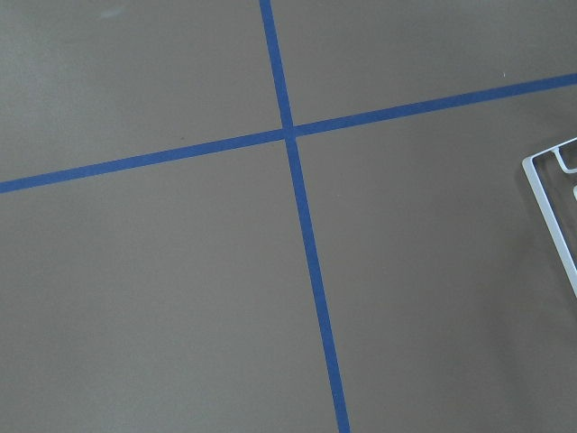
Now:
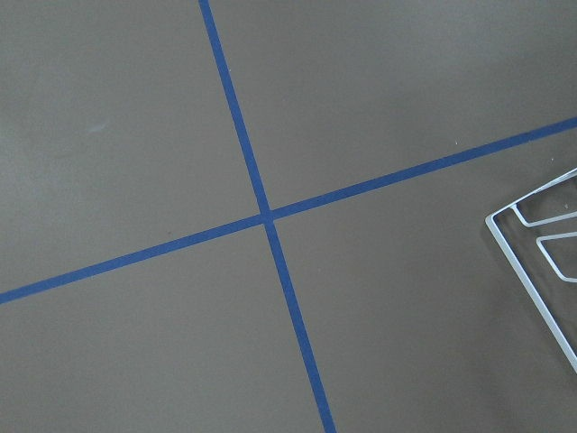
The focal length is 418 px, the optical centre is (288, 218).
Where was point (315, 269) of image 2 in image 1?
[335, 194]
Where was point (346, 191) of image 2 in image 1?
[378, 114]
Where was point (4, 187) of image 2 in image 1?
[5, 68]
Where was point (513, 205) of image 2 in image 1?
[555, 148]
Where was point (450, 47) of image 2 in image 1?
out of view
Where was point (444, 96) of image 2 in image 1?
[498, 21]
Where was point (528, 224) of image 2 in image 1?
[568, 170]
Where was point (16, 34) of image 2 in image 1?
out of view
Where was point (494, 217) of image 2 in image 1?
[533, 160]
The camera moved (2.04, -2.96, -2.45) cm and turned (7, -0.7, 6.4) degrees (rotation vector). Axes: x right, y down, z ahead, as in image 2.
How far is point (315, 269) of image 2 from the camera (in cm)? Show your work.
Match in image 1: (335, 194)
Lens distortion: small
Corrected for the turn = (335, 194) rotated by (-7, 0.7, -6.4) degrees = (340, 240)
Shift in y = 240 − 269 = -29 px
Pixels from centre = 240 − 218 = 22 px
Depth = (focal length × move down − pixels from centre × move ahead) / shift = (418 × (-2.96) − 22 × (-2.45)) / (-29) = (-1237.28 − (-53.9)) / (-29) = -1183.38 / (-29) = 40.8 cm
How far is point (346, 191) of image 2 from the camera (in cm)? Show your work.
Match in image 1: (378, 114)
Lens distortion: small
Corrected for the turn = (378, 114) rotated by (-7, 0.7, -6.4) degrees = (372, 157)
Shift in y = 157 − 191 = -34 px
Pixels from centre = 157 − 218 = -61 px
Depth = (focal length × move down − pixels from centre × move ahead) / shift = (418 × (-2.96) − (-61) × (-2.45)) / (-34) = (-1237.28 − 149.45) / (-34) = -1386.73 / (-34) = 40.8 cm
